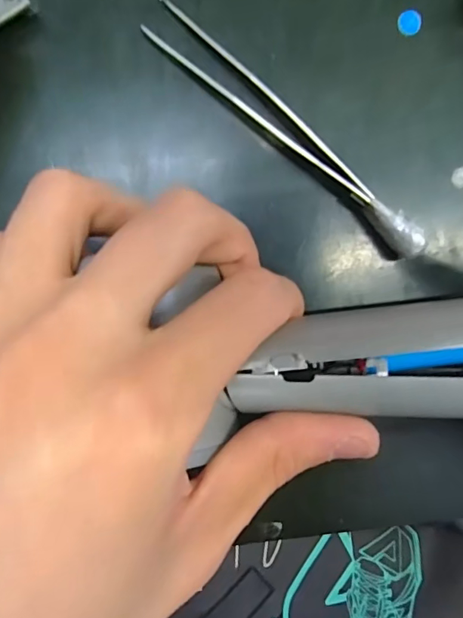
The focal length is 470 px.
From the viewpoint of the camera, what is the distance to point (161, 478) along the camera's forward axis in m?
0.093

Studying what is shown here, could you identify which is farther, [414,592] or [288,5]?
[414,592]

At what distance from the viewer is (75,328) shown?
0.317ft

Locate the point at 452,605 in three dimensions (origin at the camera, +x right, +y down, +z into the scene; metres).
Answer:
(0.132, 0.178, 0.278)

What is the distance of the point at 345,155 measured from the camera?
0.176 m

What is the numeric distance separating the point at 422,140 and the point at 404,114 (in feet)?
0.039

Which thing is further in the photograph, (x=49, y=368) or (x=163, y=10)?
(x=163, y=10)

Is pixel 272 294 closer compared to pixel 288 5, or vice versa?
pixel 272 294

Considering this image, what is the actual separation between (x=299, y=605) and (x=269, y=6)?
11.85 inches

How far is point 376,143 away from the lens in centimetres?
17.6

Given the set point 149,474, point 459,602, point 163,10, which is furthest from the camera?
point 459,602

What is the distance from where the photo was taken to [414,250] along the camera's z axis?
16.0 centimetres

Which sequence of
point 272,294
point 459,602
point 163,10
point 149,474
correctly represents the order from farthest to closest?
1. point 459,602
2. point 163,10
3. point 272,294
4. point 149,474

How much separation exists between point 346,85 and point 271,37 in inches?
1.27

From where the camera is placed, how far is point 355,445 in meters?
0.124

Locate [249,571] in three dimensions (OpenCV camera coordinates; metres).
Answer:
(0.011, 0.158, 0.282)

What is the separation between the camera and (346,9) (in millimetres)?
170

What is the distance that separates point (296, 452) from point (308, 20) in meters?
0.151

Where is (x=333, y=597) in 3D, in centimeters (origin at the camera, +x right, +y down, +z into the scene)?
(6.1, 17.1, 27.7)

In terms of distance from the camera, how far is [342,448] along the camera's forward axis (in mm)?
124

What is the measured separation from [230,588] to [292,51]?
27.6 centimetres

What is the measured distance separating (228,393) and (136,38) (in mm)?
129

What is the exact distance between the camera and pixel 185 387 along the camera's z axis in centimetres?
9.5
